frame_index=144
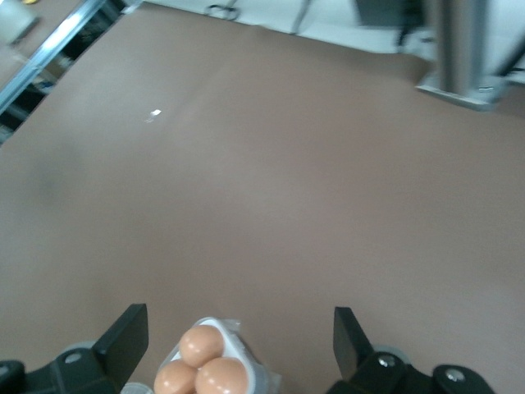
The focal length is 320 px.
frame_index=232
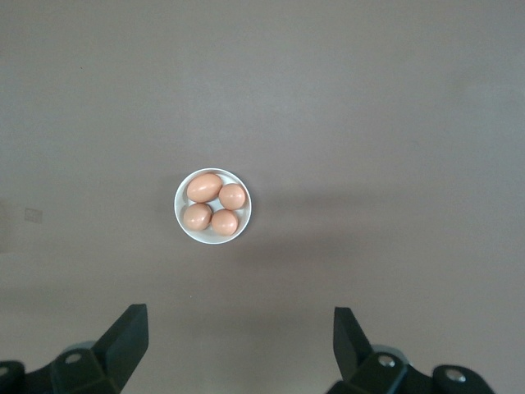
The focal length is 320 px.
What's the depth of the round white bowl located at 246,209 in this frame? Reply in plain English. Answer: The photo places the round white bowl located at 246,209 at a depth of 50.0cm.
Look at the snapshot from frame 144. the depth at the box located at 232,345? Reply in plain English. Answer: The distance from the camera to the box located at 232,345 is 32.6cm.
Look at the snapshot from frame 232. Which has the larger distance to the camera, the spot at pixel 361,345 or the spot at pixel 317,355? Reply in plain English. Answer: Comparing the spot at pixel 317,355 and the spot at pixel 361,345, the more distant object is the spot at pixel 317,355.
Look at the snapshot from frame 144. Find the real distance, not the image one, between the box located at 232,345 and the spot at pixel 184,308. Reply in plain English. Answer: Between the box located at 232,345 and the spot at pixel 184,308, the distance is 12.2cm.
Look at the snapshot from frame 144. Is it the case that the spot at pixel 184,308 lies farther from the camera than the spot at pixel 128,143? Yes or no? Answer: no
